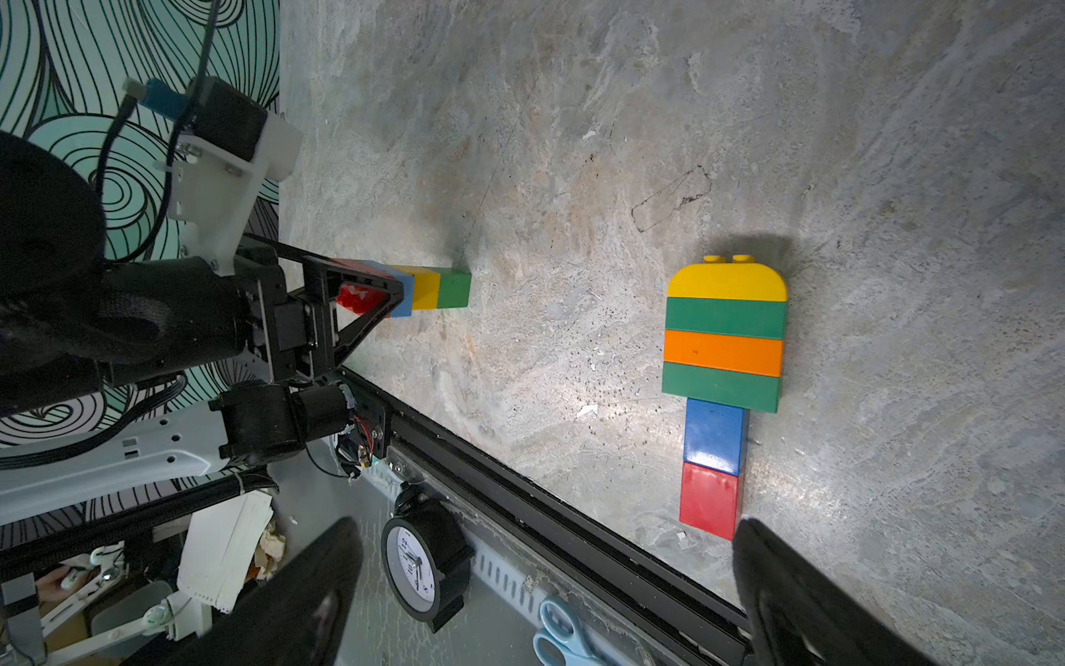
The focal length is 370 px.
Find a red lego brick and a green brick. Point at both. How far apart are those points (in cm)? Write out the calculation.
Red lego brick: at (711, 491), depth ≈ 22.8 cm
Green brick: at (723, 387), depth ≈ 21.9 cm
Gap in the image plane ≈ 6.0 cm
Depth gap = 22.8 − 21.9 = 0.9 cm
Straight-line distance = √(gap in the image plane² + depth gap²) = √(6.0² + 0.9²) = 6.1 cm
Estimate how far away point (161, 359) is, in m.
0.191
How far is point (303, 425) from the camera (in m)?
0.459
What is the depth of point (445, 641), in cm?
44.3
